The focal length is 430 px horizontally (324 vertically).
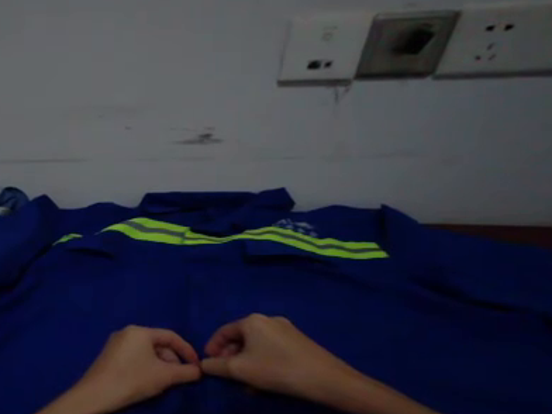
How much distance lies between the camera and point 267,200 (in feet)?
2.293

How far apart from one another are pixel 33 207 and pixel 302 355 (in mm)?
475

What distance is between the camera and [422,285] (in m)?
0.567

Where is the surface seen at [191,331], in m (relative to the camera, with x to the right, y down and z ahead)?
(-0.073, 0.155, 0.407)

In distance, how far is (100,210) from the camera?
666mm

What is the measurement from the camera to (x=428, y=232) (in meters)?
0.710

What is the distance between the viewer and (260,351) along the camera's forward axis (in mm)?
334

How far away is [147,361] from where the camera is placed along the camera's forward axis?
1.051 feet

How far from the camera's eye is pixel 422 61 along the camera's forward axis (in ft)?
2.098

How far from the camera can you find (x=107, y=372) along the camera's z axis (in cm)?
29.4

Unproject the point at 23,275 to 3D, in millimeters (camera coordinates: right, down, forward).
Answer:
(-276, 103, 437)

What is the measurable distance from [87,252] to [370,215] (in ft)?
1.330

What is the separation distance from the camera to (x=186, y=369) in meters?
0.340

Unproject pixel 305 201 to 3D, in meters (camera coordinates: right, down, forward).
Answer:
(0.036, -0.009, 0.721)
